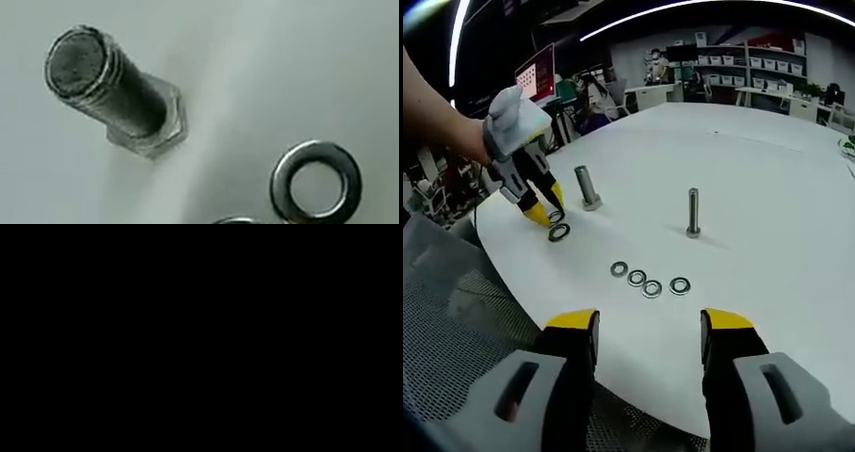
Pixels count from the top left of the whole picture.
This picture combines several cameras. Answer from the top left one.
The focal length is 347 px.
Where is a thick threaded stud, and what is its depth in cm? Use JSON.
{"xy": [105, 86], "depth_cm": 7.5}
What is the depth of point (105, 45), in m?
0.074
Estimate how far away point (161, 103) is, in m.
0.119
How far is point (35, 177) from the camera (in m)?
0.133
